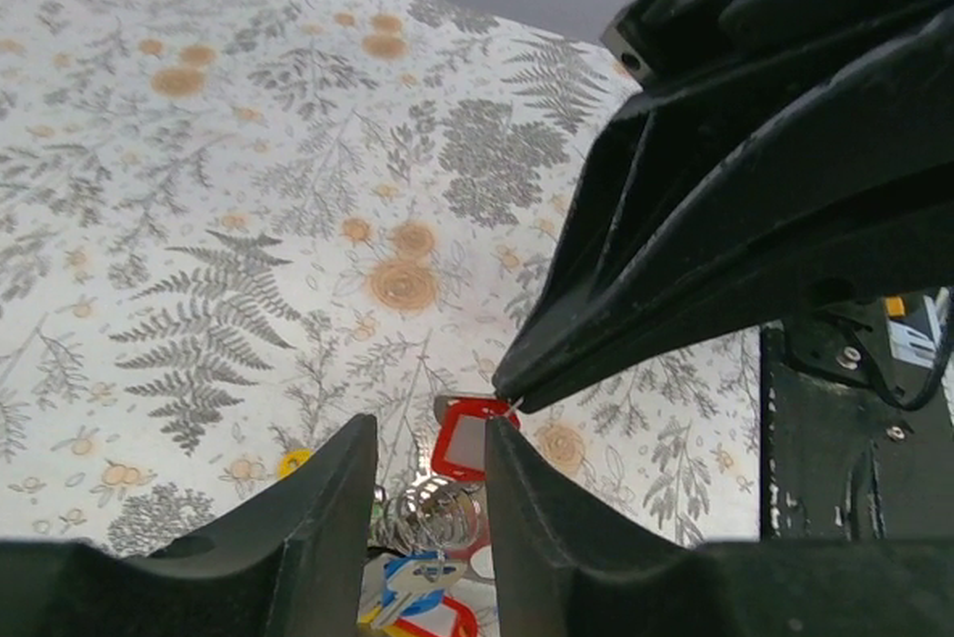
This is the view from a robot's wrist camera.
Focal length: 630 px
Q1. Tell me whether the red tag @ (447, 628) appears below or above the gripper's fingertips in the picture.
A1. Below.

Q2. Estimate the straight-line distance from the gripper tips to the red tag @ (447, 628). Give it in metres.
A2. Approximately 0.170m.

